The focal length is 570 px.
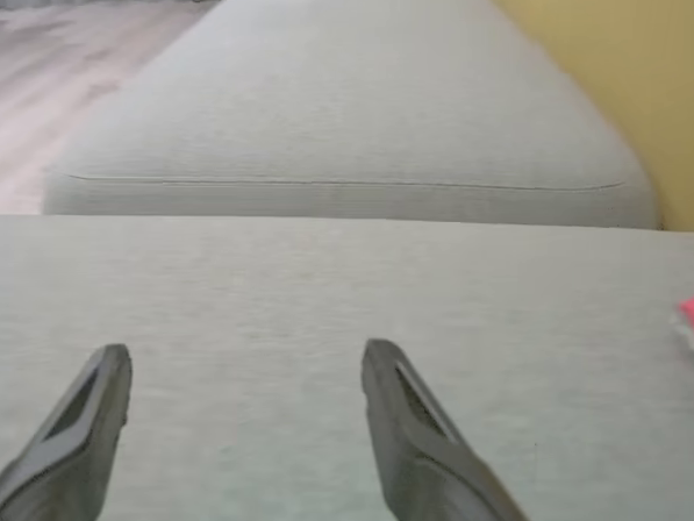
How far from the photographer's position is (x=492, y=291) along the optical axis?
0.927 ft

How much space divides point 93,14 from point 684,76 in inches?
127.18

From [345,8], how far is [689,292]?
2.495ft

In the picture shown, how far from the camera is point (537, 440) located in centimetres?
20.3

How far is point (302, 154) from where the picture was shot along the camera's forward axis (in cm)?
50.7

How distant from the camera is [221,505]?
0.544 ft

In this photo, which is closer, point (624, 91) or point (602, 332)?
point (602, 332)

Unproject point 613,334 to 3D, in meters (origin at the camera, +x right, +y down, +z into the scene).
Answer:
(0.110, 0.032, 0.261)

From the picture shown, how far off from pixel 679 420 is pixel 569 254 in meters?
0.124

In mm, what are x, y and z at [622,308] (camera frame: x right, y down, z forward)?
(120, 22, 279)

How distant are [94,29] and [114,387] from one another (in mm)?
3062

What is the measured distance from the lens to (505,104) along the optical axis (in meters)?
0.591

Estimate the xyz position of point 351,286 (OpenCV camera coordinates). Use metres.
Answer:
(0.002, 0.013, 0.278)

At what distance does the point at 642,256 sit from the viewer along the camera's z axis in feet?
1.077

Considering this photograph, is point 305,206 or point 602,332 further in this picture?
point 305,206

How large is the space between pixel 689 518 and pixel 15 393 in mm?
228

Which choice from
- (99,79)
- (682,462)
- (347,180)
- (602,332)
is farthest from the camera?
(99,79)

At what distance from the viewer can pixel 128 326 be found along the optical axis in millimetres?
236

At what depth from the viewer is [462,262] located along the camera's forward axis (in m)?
0.309

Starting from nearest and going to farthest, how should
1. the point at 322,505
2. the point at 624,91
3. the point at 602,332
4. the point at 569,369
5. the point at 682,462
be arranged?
the point at 322,505 → the point at 682,462 → the point at 569,369 → the point at 602,332 → the point at 624,91

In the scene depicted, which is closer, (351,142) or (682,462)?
(682,462)

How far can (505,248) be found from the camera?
1.083 ft

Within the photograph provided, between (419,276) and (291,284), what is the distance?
0.064 meters
